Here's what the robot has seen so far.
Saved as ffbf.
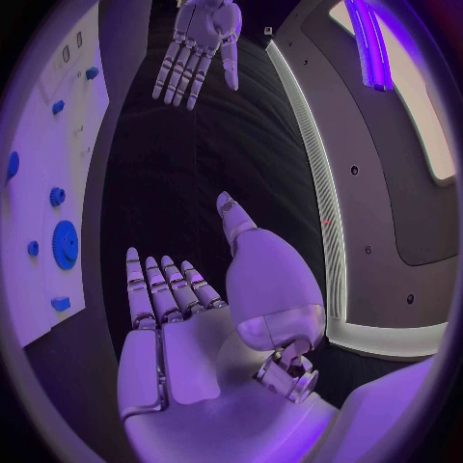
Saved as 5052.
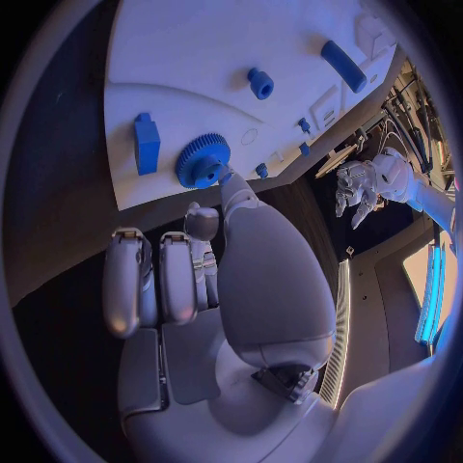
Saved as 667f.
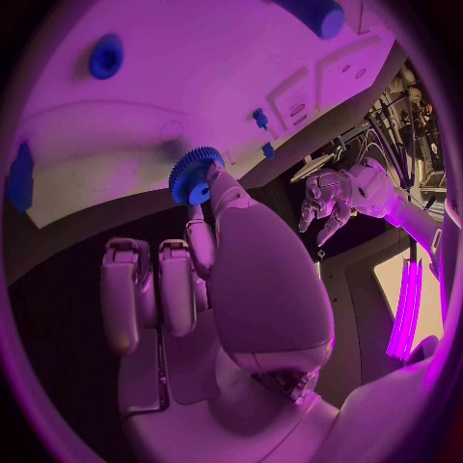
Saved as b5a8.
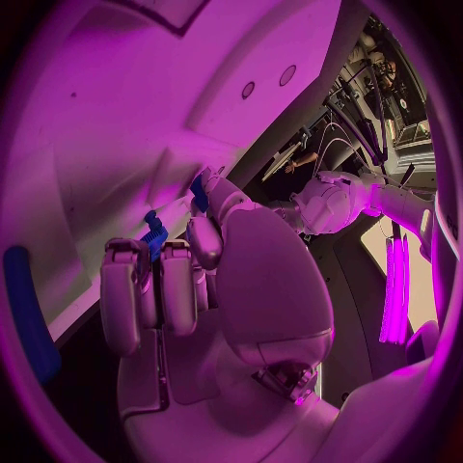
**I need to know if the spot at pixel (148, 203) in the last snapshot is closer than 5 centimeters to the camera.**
No

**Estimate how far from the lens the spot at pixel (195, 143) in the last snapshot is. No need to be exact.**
About 9 centimeters

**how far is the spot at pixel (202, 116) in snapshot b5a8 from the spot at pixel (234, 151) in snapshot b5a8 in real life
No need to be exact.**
About 9 centimeters

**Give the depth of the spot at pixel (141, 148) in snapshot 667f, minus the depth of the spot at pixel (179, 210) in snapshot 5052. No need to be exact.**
-13 centimeters

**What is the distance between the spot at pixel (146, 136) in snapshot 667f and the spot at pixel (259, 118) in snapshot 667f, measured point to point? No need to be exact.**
About 12 centimeters

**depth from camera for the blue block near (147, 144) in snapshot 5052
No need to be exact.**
About 5 centimeters

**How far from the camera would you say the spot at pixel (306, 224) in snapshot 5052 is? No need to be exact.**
About 133 centimeters

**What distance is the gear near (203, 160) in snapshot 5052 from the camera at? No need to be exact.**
About 11 centimeters

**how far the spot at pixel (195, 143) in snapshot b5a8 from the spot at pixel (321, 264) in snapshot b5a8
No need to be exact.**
About 274 centimeters

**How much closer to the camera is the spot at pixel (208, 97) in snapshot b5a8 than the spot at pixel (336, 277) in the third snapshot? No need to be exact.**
186 centimeters

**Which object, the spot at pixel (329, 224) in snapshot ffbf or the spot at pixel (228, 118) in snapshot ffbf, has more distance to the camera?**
The spot at pixel (329, 224) in snapshot ffbf

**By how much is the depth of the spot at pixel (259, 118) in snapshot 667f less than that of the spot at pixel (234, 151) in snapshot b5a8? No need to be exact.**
3 centimeters

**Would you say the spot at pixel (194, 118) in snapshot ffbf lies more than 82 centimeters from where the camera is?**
No

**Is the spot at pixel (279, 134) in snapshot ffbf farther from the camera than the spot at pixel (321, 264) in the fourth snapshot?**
No

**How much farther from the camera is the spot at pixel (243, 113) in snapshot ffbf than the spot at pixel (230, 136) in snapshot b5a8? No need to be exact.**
69 centimeters

